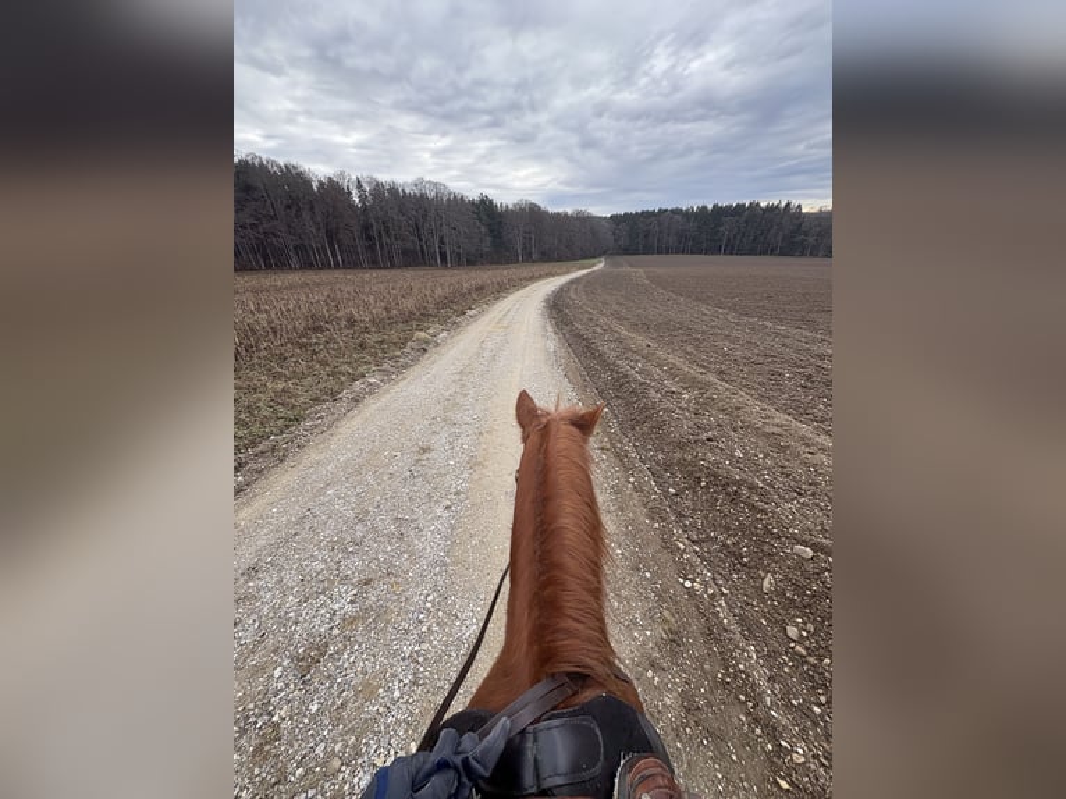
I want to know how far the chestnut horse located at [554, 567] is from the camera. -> Estimated at 109.3 centimetres.
